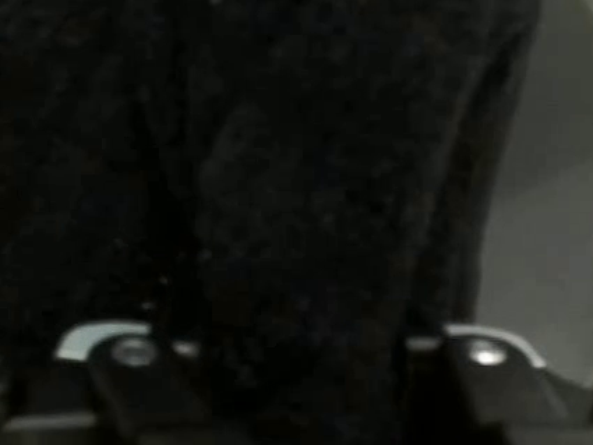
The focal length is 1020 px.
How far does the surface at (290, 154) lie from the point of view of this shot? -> ~14.7 cm
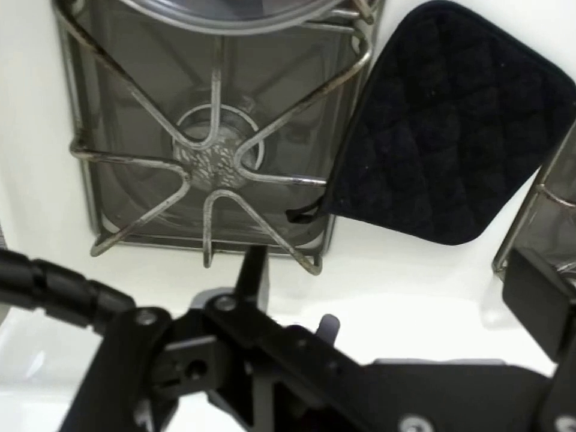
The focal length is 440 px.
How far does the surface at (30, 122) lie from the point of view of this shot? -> ~34.5 cm
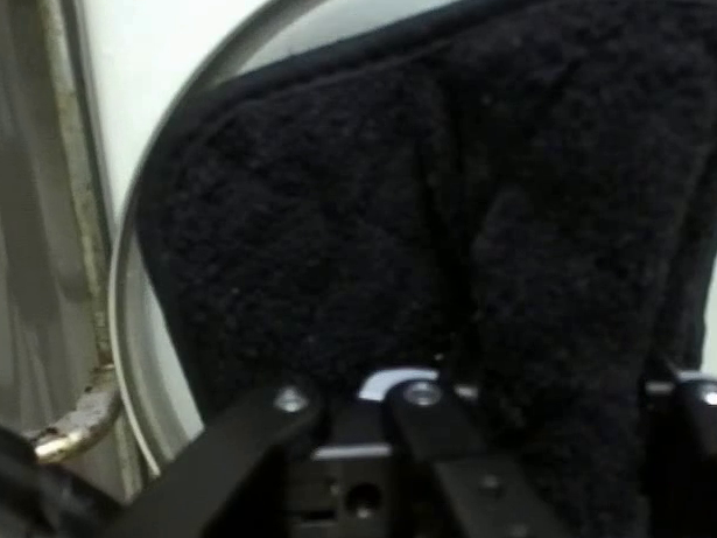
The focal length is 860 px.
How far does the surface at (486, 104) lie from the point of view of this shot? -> ~14.4 cm
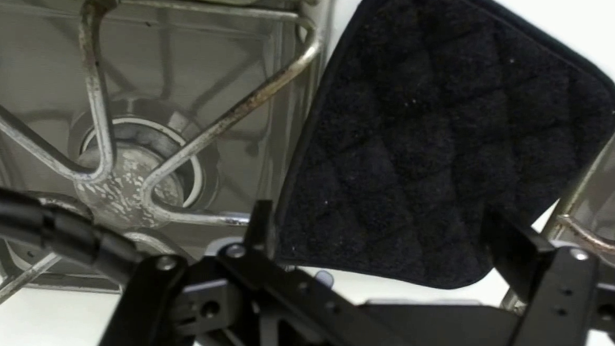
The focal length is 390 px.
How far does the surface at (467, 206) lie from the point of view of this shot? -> ~24.3 cm
